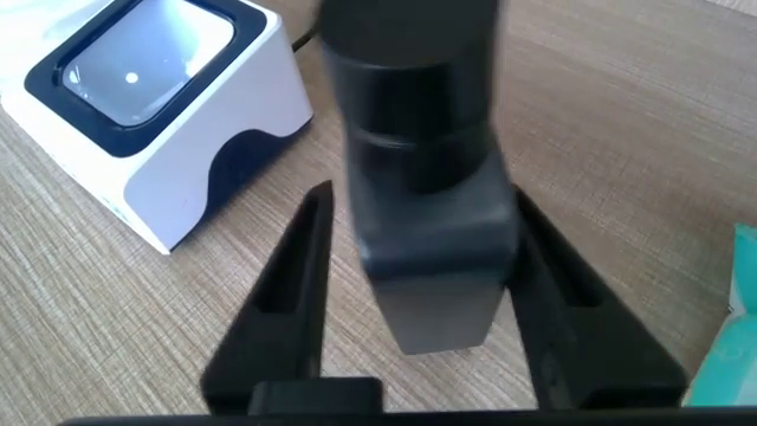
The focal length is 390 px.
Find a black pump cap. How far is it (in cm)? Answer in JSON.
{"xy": [408, 47], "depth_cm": 5.6}
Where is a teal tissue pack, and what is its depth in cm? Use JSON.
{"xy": [724, 385], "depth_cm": 13.6}
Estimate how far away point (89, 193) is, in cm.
22.0
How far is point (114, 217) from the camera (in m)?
0.21
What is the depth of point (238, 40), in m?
0.17
